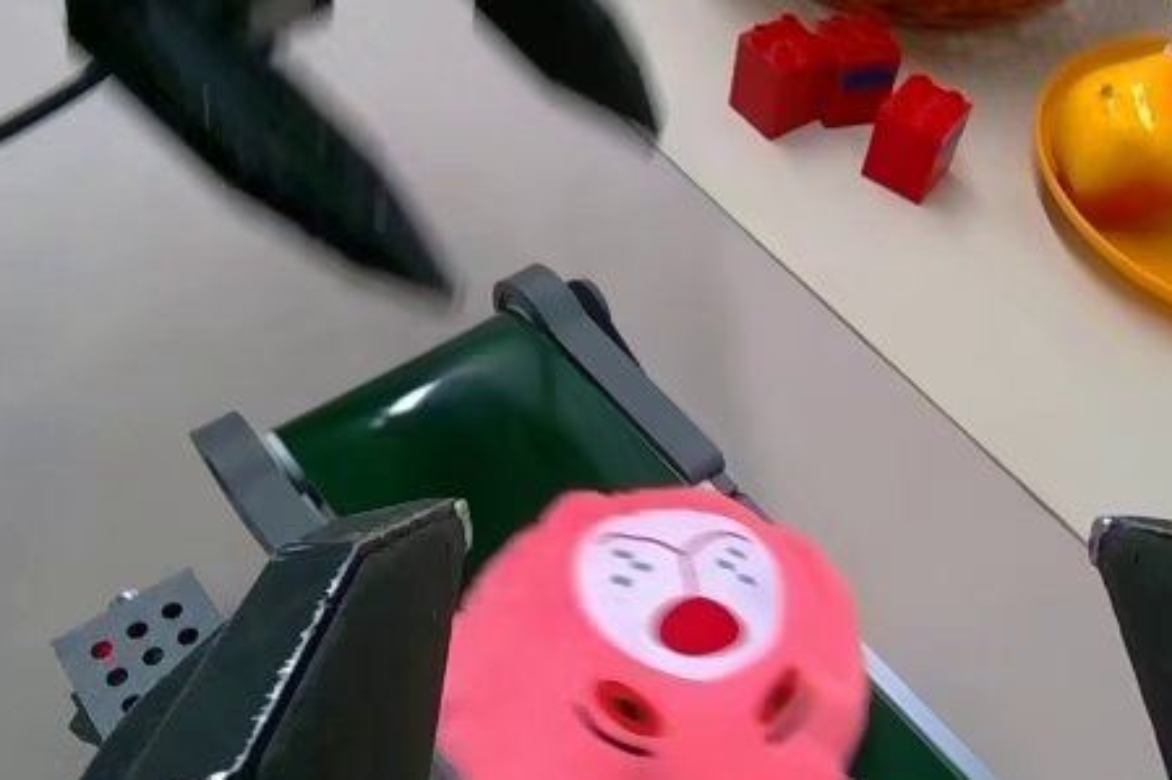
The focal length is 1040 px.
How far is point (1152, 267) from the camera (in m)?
0.444
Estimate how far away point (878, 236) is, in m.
0.444
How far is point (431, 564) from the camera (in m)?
0.091
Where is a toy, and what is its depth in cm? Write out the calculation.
Location: (917, 129)
Edges: (890, 187), (940, 86)
Apparent size = sqrt((940 - 890)**2 + (187 - 86)**2) = 113 px
True size ~ 4.6 cm
Depth = focal length * true size / apparent size = 1040 * 4.6 / 113 = 42.3 cm
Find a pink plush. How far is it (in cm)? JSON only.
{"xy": [656, 682], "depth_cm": 20.8}
